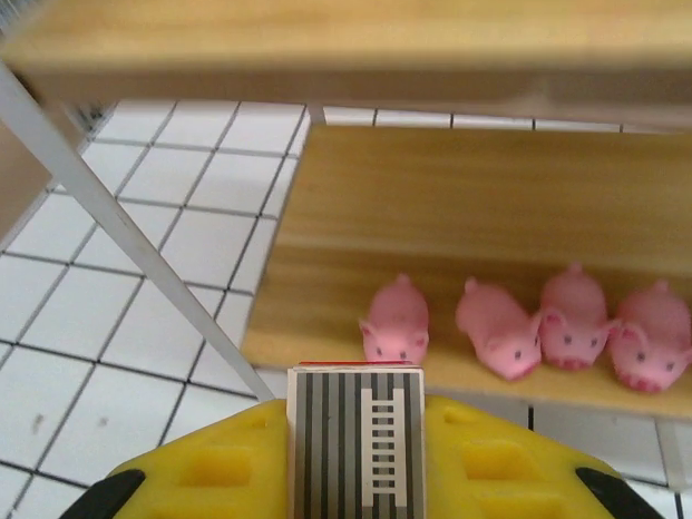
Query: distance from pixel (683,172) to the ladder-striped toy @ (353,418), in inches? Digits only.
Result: 11.8
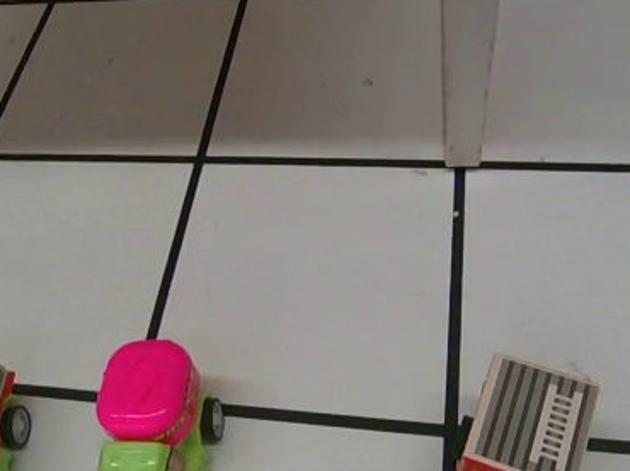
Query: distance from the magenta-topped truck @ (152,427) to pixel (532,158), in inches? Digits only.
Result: 6.4
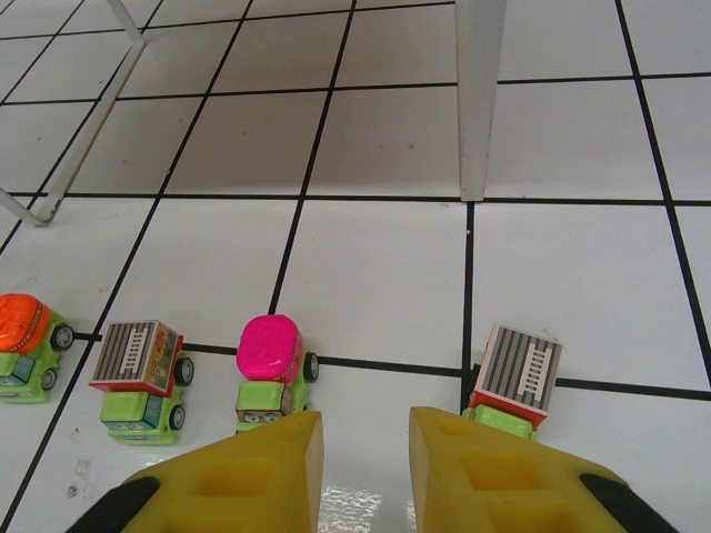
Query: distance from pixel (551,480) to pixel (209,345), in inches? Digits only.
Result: 7.7
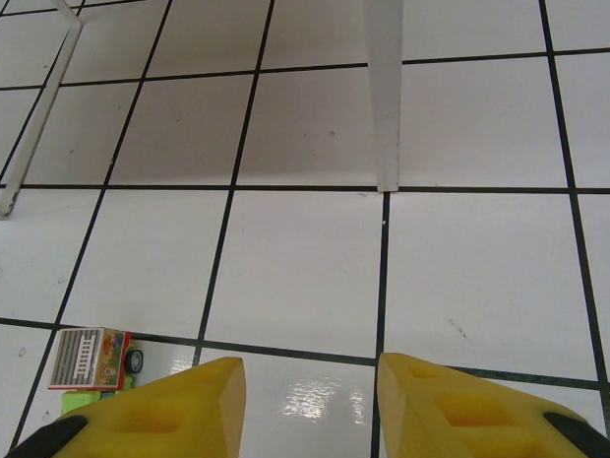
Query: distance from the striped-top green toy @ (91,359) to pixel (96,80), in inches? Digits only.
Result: 9.8
